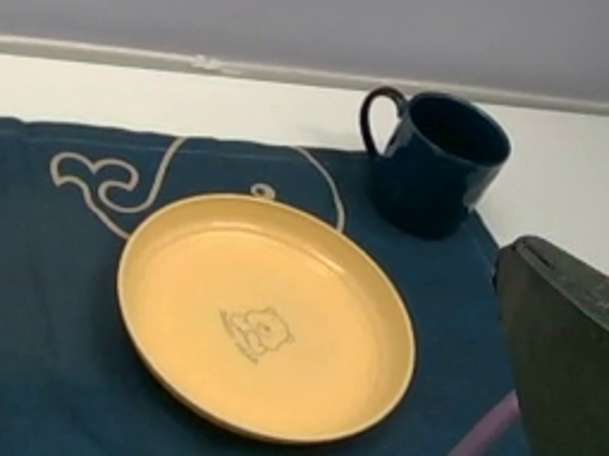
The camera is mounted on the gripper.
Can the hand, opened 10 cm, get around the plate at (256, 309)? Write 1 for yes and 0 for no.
0
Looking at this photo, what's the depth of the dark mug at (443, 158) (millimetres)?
707
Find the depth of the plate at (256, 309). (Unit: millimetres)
618
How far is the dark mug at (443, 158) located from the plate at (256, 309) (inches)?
7.6
